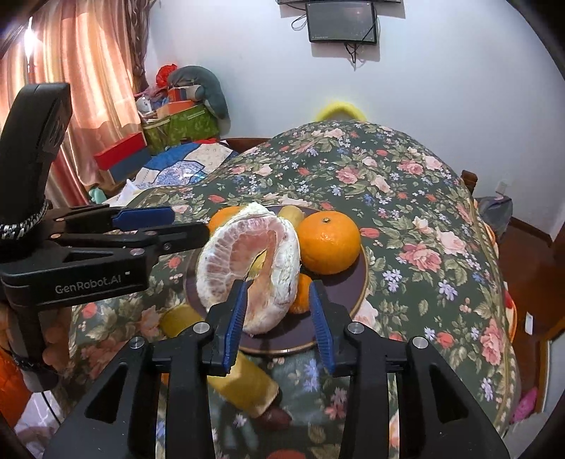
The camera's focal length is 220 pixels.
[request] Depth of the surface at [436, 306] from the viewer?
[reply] I'd estimate 18.0 centimetres.
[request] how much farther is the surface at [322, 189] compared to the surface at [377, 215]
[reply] Estimated 6.0 centimetres.
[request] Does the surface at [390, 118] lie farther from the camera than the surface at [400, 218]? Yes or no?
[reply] yes
